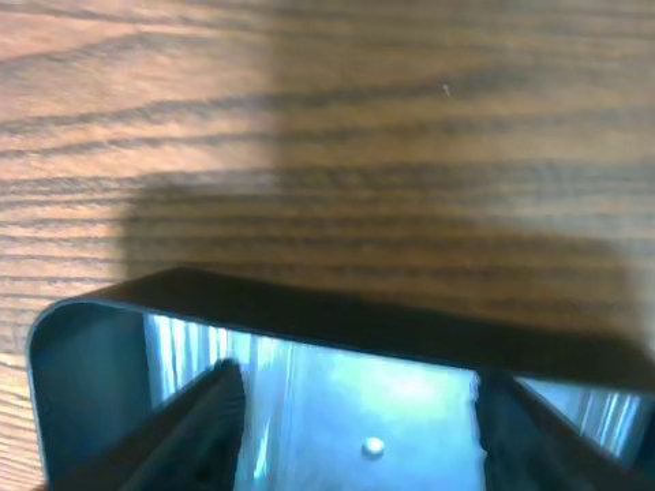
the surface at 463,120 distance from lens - 12.5 centimeters
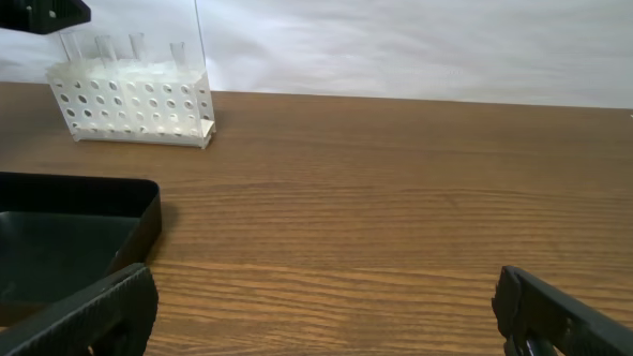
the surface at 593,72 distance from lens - 56.7 centimeters
